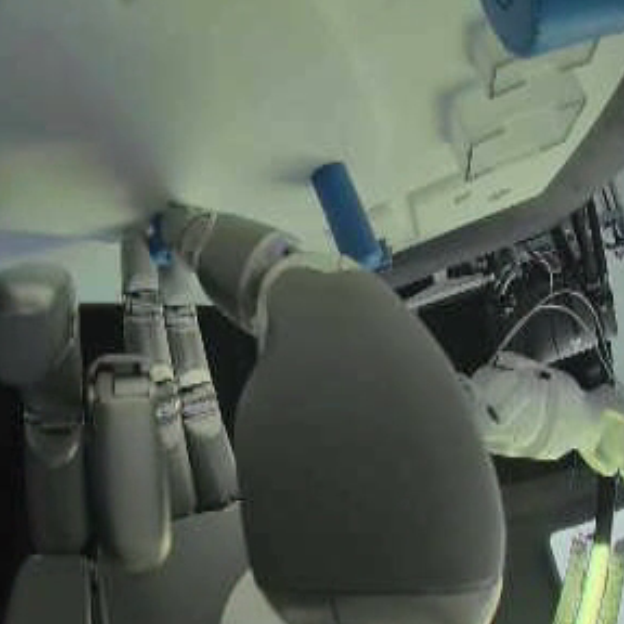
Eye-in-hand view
Input: Nearer to camera: the spot at pixel x=87, y=235, or the spot at pixel x=53, y=109? Use a full sentence.
Output: In the comparison between the spot at pixel x=87, y=235 and the spot at pixel x=53, y=109, the closer to the camera is the spot at pixel x=53, y=109.
Input: Which is closest to the camera between the spot at pixel x=152, y=118 and the spot at pixel x=404, y=107? Use a full sentence.
Output: The nearer to the camera, of the spot at pixel x=152, y=118 and the spot at pixel x=404, y=107, is the spot at pixel x=152, y=118.
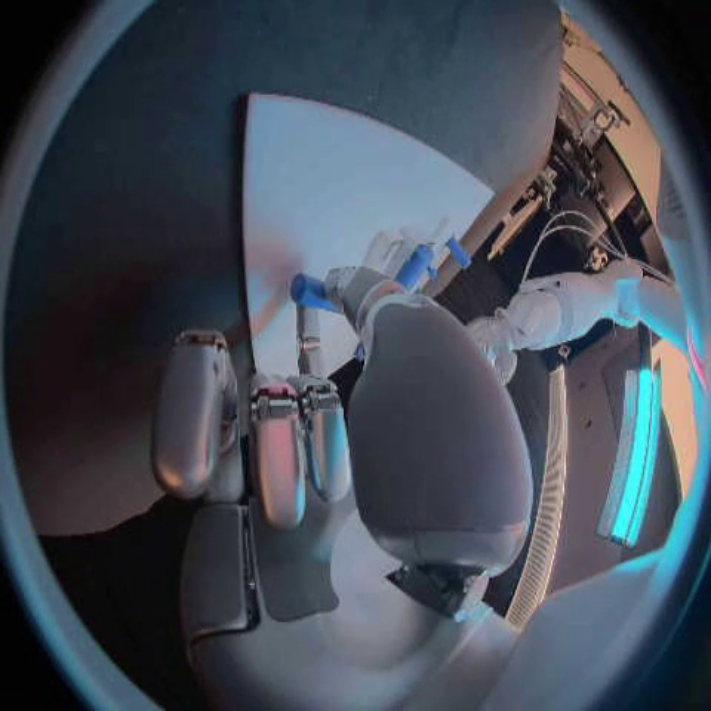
Input: Nearer to camera: the spot at pixel x=234, y=342, or the spot at pixel x=390, y=168? Use a full sentence.
Output: In the comparison between the spot at pixel x=234, y=342 and the spot at pixel x=390, y=168, the closer to the camera is the spot at pixel x=390, y=168.
Input: Which is closest to the camera between the spot at pixel x=292, y=268 and the spot at pixel x=200, y=249? Use a full sentence.
Output: The nearer to the camera, of the spot at pixel x=292, y=268 and the spot at pixel x=200, y=249, is the spot at pixel x=200, y=249.
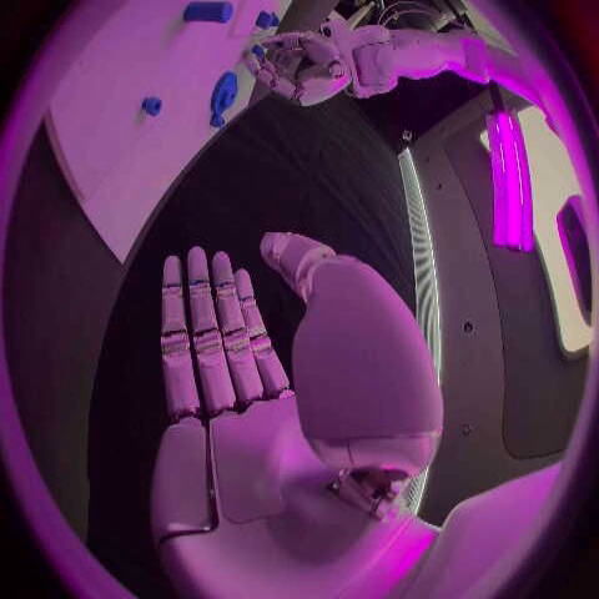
Input: Nearer to camera: the spot at pixel x=423, y=186, or the spot at pixel x=442, y=342? Use a full sentence.
Output: In the comparison between the spot at pixel x=423, y=186 and the spot at pixel x=442, y=342, the closer to the camera is the spot at pixel x=442, y=342.
Input: Which is closest to the camera between the spot at pixel x=436, y=297 and the spot at pixel x=409, y=149? Use a full sentence.
Output: The nearer to the camera, of the spot at pixel x=436, y=297 and the spot at pixel x=409, y=149, is the spot at pixel x=436, y=297.
